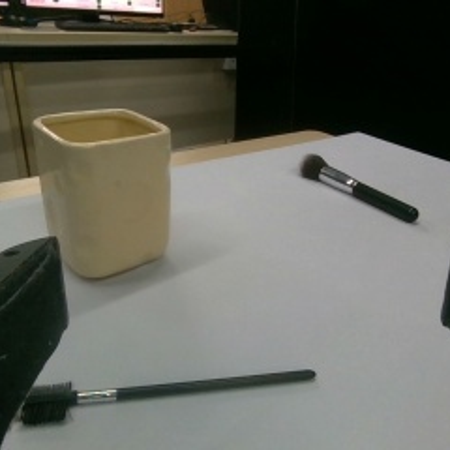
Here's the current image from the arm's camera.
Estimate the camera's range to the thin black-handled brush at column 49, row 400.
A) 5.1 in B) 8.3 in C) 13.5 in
B
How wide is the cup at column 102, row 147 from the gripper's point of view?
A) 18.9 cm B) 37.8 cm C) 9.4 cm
C
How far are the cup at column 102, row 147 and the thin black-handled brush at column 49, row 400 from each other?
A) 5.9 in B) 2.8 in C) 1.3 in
A
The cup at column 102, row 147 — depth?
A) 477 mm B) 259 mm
B
